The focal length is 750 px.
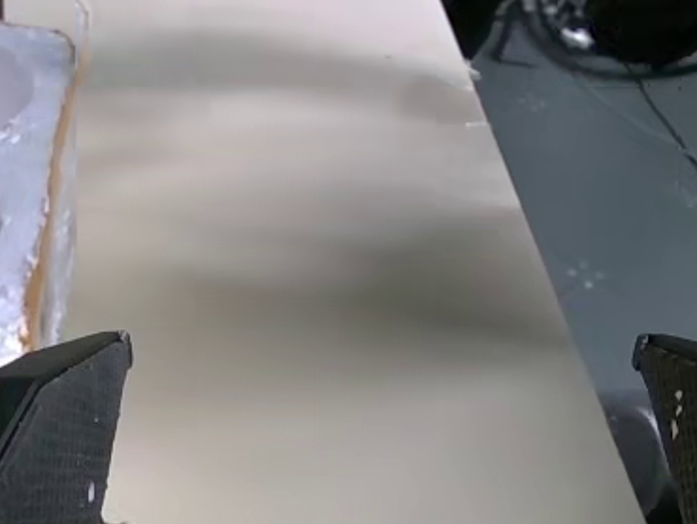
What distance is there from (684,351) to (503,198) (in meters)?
0.347

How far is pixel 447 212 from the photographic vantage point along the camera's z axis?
0.412m

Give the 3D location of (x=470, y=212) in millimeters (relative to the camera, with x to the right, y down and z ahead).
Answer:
(67, -27, 416)

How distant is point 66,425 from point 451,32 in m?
0.556

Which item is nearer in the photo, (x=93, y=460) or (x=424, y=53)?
(x=93, y=460)

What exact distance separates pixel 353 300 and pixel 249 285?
4.9 cm

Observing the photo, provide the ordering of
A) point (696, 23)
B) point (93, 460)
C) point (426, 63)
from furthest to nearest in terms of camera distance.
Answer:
1. point (426, 63)
2. point (696, 23)
3. point (93, 460)

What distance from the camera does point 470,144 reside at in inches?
18.48

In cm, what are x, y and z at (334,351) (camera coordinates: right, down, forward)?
(-0.6, 3.9, 32.1)

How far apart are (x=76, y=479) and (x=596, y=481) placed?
26.4cm

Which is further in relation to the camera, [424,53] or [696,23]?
[424,53]

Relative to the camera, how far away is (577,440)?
31.3cm

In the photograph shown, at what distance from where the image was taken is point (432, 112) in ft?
1.600

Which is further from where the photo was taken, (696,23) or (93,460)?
(696,23)

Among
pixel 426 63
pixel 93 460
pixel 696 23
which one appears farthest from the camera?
pixel 426 63

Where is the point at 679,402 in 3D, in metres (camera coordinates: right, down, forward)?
(0.041, 0.017, 0.092)

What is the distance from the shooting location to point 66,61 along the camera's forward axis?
27.9 cm

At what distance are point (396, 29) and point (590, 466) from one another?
37.8 centimetres

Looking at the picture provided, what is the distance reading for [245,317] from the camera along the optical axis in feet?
1.069

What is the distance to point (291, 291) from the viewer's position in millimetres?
343

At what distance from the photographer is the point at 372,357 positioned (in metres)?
0.324

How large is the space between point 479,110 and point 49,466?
0.462 meters

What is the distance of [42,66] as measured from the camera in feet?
0.905
